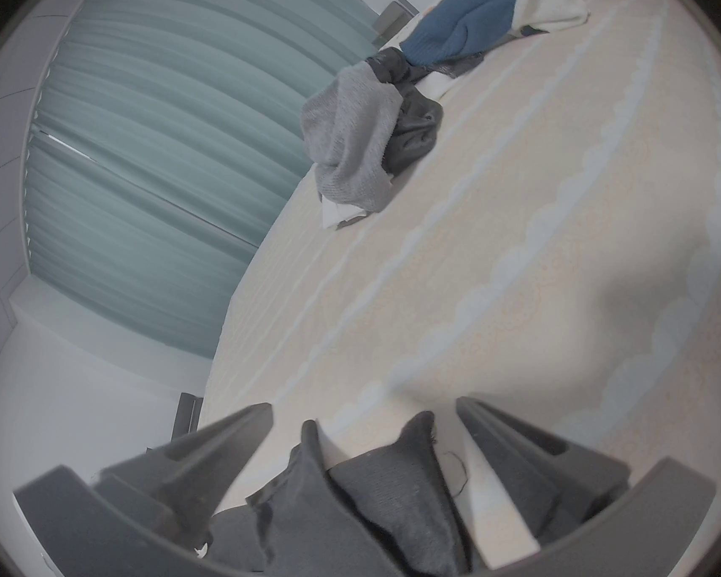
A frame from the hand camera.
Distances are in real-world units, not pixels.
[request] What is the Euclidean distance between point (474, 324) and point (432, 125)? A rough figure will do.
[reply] 23 centimeters
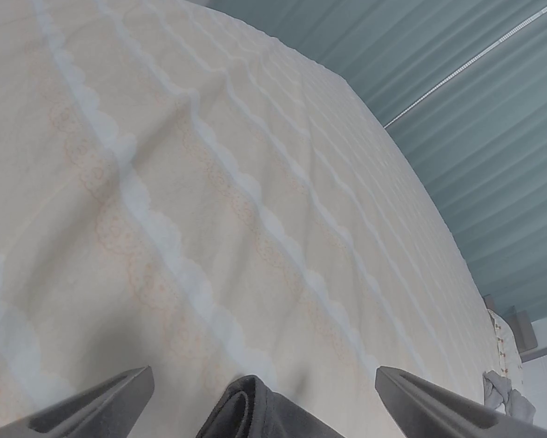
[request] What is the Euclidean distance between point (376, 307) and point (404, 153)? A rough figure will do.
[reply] 146 centimeters
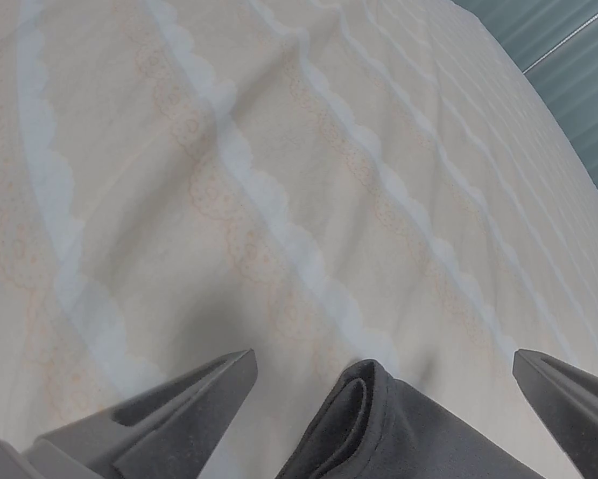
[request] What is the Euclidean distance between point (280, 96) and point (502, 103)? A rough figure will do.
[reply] 43 centimeters
